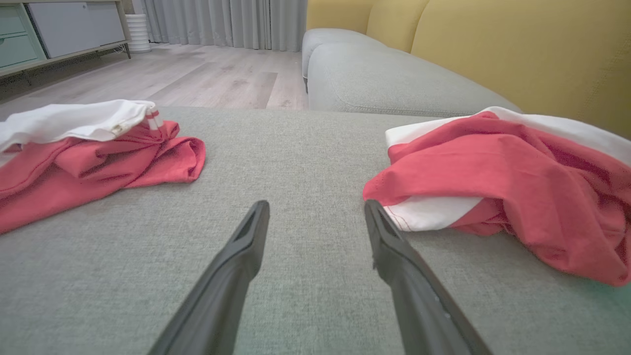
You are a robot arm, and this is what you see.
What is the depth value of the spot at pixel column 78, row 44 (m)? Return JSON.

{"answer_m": 1.668}

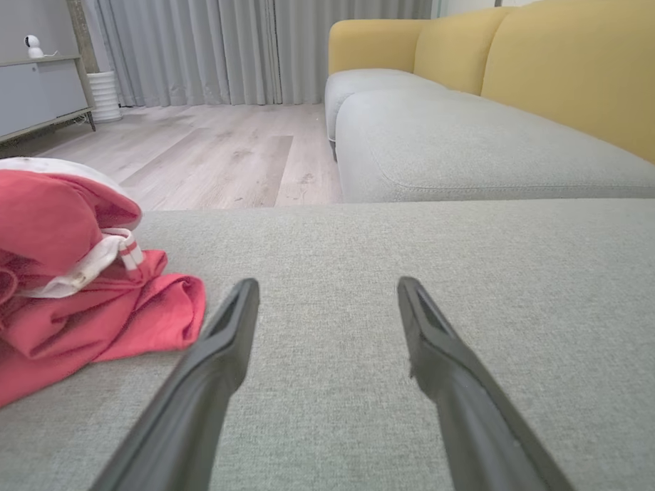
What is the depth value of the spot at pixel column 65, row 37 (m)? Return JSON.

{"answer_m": 2.677}

